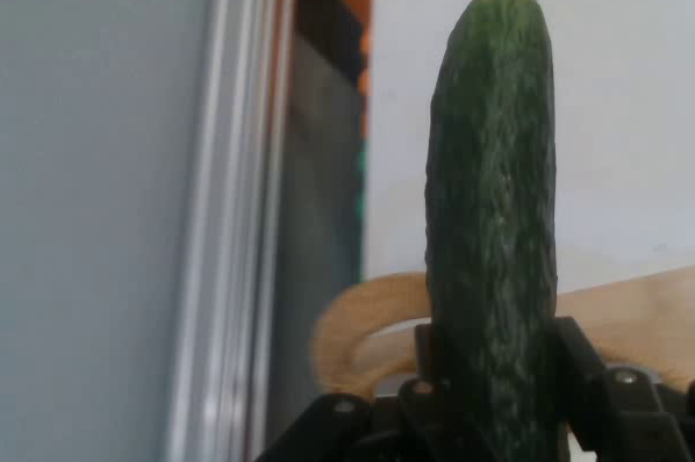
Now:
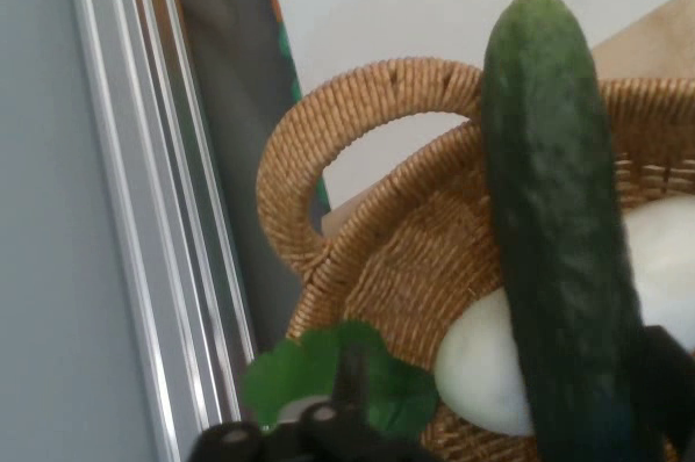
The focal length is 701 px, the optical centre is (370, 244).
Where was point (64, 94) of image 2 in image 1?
[178, 164]
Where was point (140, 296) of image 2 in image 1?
[186, 346]
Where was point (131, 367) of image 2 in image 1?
[160, 401]
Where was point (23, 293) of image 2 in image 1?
[100, 319]
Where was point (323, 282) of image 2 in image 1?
hidden
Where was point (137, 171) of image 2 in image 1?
[216, 244]
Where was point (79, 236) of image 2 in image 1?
[154, 282]
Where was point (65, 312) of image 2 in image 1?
[125, 343]
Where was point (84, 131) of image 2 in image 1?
[183, 197]
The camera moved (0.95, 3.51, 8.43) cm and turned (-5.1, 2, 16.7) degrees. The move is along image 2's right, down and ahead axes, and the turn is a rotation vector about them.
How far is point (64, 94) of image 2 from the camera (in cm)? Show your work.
In image 1: (178, 164)
Lens distortion: small
Without the rotation = (178, 164) rotated by (5.1, -2, -16.7) degrees = (125, 163)
Parallax in y = 163 − 94 = 69 px
Pixels from centre = 163 − 244 = -81 px
Depth = (focal length × move down − pixels from centre × move ahead) / parallax = (701 × 3.51 − (-81) × 8.43) / 69 = (2460.51 − (-682.83)) / 69 = 3143.34 / 69 = 45.6 cm
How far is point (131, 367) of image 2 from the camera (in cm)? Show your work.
In image 1: (160, 401)
Lens distortion: small
Without the rotation = (160, 401) rotated by (5.1, -2, -16.7) degrees = (183, 395)
Parallax in x = 183 − 131 = 52 px
Pixels from centre = 183 − 370 = -187 px
Depth = (focal length × move right − pixels from centre × move ahead) / parallax = (701 × 0.95 − (-187) × 8.43) / 52 = (665.95 − (-1576.41)) / 52 = 2242.36 / 52 = 43.1 cm
